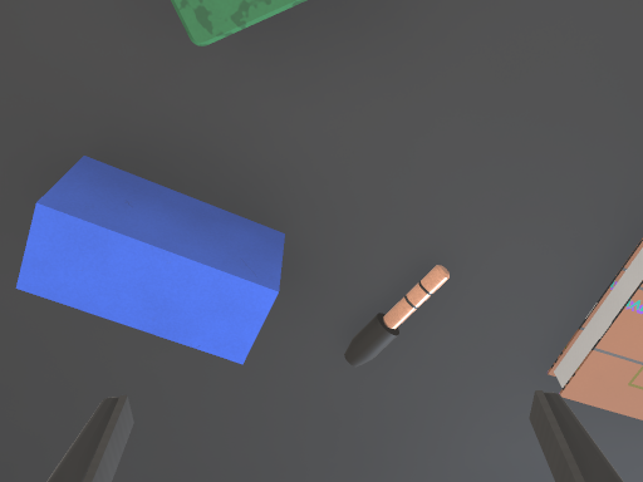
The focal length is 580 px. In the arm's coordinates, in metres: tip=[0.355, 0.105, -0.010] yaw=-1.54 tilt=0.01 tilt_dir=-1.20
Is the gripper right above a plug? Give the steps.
Plug: at (389, 320)
Where the gripper would land: (327, 275)
Error right in the picture ≈ 0.023 m
Error up in the picture ≈ -0.015 m
Picture right, in the arm's axes = (cos(yaw), sin(yaw)) = (cos(-1.54), sin(-1.54)) = (0.031, -1.000)
Picture up, in the arm's axes = (-sin(yaw), cos(yaw)) = (1.000, 0.031)
Move = error right × picture right + error up × picture up = 0.023 × (0.031, -1.000) + (-0.015) × (1.000, 0.031) = (-0.014, -0.023) m
New position = tip + move = (0.355, 0.105) + (-0.014, -0.023) = (0.341, 0.082) m
Length of the move = √((-0.014)² + (-0.023)²) = 0.027 m
Lined up (within 0.02 m)? 0.027 ≥ 0.02, so no
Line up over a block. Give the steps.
Block: at (152, 260)
Where the gripper would land: (327, 275)
Error right in the picture ≈ -0.049 m
Error up in the picture ≈ 0.029 m
Picture right, in the arm's axes = (cos(yaw), sin(yaw)) = (cos(-1.54), sin(-1.54)) = (0.031, -1.000)
Picture up, in the arm's axes = (-sin(yaw), cos(yaw)) = (1.000, 0.031)
Move = error right × picture right + error up × picture up = -0.049 × (0.031, -1.000) + 0.029 × (1.000, 0.031) = (0.027, 0.050) m
New position = tip + move = (0.355, 0.105) + (0.027, 0.050) = (0.382, 0.155) m
Length of the move = √(0.027² + 0.050²) = 0.057 m
Lined up before moving (within 0.02 m)? 0.057 ≥ 0.02, so no
